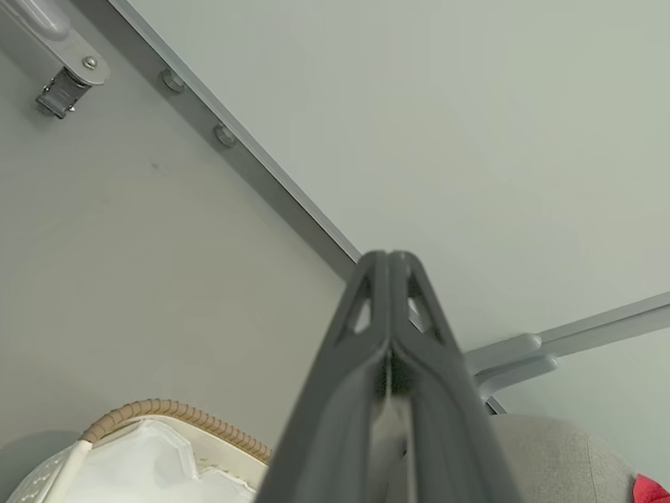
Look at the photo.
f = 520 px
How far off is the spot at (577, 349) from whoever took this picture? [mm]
~858 mm.

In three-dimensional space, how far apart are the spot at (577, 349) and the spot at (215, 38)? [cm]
~74.6 cm.

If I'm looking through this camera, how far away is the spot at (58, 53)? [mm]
~537 mm.

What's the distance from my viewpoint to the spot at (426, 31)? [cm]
~57.0 cm.

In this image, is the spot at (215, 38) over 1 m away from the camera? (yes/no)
No.

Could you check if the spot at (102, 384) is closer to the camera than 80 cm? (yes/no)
Yes.

